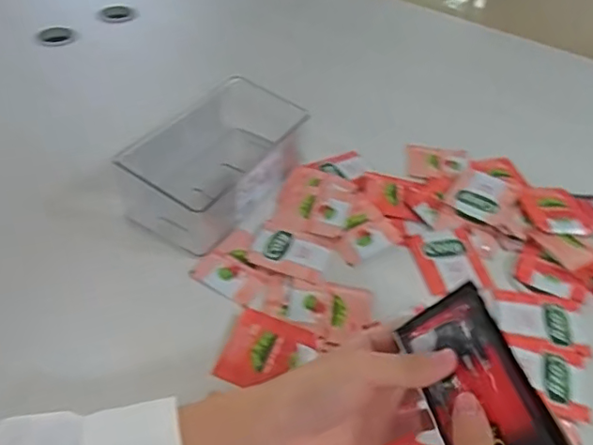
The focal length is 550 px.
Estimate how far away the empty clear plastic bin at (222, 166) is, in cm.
60.3
